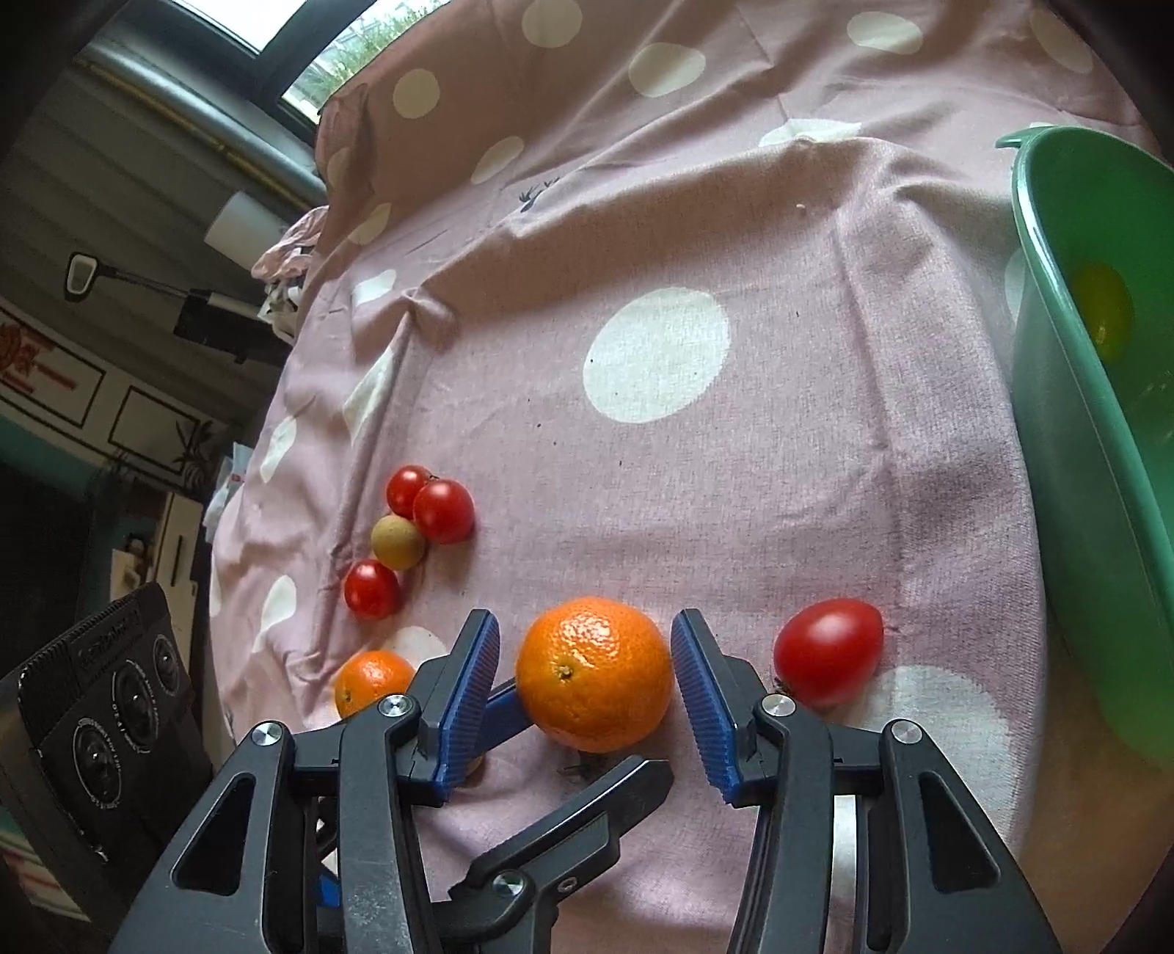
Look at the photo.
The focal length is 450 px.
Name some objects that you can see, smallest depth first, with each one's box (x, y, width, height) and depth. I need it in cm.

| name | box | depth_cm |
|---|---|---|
| red tomato | [773, 598, 111, 110] | 9.5 |
| red tomato | [413, 479, 62, 66] | 19.1 |
| small brown round fruit | [371, 514, 56, 58] | 20.0 |
| red tomato | [343, 558, 58, 62] | 20.1 |
| red tomato | [385, 465, 48, 55] | 20.8 |

